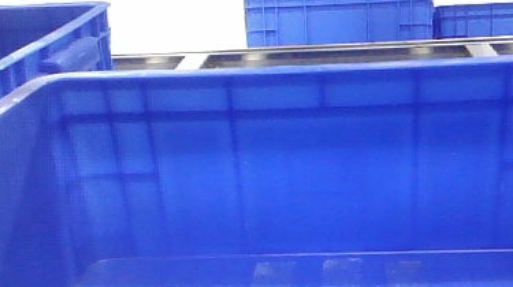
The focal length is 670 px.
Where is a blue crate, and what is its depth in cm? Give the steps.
Pixel: (394, 12)
Edge pixels: (246, 20), (431, 12)
Size in the image = √((431 - 246)² + (20 - 12)²) = 185 px
Physical size ≈ 39.7 cm
Distance from the camera = focal length · physical size / size in the image = 670 · 39.7 / 185 = 143.8 cm
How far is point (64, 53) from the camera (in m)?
0.650
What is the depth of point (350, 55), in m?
1.129
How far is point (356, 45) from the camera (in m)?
1.145
